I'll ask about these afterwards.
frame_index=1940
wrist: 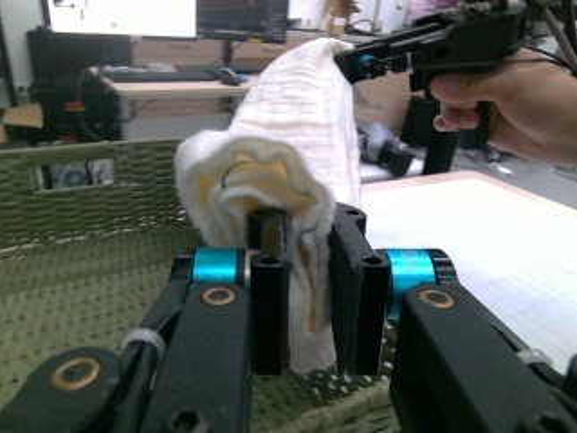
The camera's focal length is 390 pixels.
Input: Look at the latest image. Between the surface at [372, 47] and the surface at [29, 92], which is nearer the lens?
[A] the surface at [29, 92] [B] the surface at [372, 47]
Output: B
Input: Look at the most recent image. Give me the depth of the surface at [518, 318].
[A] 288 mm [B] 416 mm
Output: B
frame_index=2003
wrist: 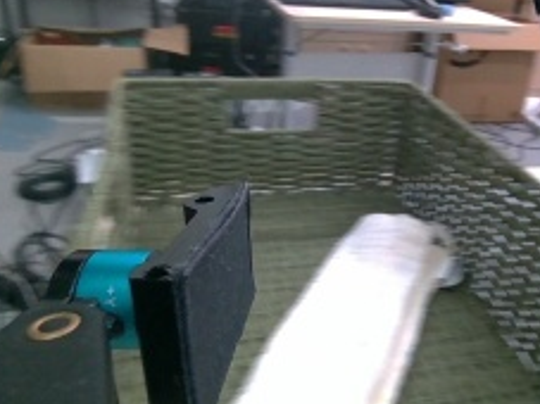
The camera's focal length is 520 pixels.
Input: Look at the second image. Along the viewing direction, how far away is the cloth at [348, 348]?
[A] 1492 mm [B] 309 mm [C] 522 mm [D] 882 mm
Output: B
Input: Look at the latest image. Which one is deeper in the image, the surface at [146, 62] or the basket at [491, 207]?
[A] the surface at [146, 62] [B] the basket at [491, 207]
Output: A
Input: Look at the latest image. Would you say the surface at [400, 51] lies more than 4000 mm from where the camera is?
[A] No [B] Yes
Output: A
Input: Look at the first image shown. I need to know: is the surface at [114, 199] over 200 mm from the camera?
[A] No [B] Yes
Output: B
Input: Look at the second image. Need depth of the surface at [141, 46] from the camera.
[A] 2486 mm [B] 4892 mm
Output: A
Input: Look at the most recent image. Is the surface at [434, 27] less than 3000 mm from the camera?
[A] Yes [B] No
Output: A
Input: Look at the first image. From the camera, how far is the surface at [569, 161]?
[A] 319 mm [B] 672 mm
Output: A
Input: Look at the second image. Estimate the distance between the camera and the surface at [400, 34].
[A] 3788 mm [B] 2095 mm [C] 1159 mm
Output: B
